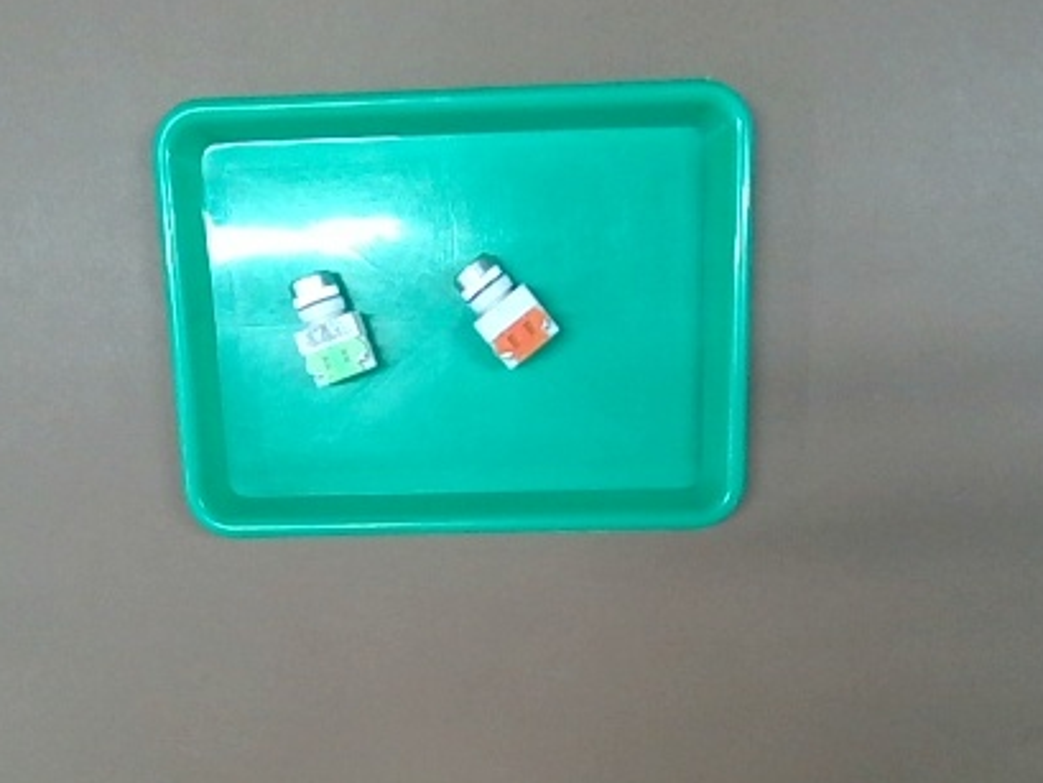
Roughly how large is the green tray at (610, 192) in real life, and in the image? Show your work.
Actual size ≈ 33.7 cm
Opposite edges: (173, 324), (749, 301)
Size in the image = sqrt((749 - 173)^2 + (324 - 301)^2) = 576 px
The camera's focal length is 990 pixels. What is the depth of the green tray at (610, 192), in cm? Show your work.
Distance = focal length * actual size / size in the image = 990 * 33.7 / 576 = 57.9 cm
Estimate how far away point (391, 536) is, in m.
0.628
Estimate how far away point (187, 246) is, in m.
0.579
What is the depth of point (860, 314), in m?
0.590
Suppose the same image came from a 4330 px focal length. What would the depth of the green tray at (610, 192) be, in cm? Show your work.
Distance = focal length * actual size / size in the image = 4330 * 33.7 / 576 = 253.3 cm
